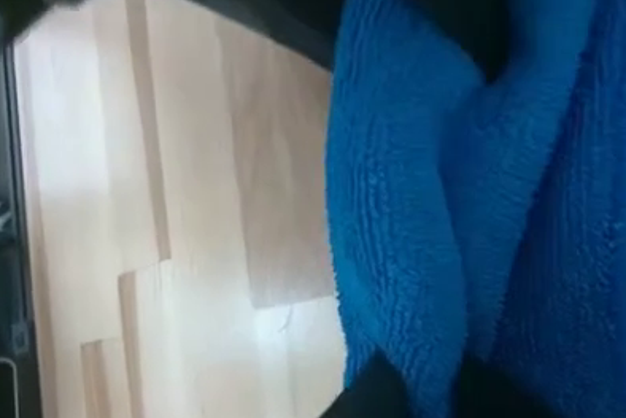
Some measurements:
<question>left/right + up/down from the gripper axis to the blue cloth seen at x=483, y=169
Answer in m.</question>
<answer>0.013 m to the right, 0.039 m up.</answer>
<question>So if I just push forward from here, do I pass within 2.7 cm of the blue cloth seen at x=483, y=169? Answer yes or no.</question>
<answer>No.</answer>
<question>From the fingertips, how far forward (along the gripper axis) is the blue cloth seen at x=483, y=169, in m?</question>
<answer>About 0.006 m.</answer>
